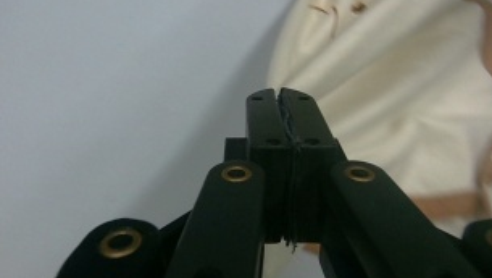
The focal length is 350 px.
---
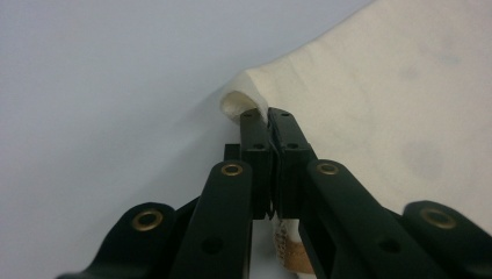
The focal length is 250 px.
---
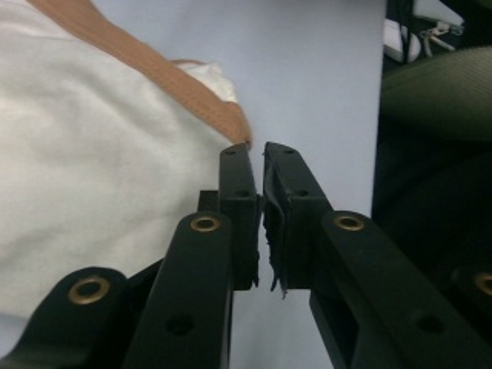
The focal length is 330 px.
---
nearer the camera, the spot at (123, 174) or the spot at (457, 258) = spot at (123, 174)
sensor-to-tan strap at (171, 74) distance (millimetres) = 122
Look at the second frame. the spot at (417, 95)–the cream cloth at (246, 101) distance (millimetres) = 107
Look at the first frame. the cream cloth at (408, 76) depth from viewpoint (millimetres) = 187
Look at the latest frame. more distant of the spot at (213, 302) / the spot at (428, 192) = spot at (428, 192)
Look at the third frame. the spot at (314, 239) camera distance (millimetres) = 80
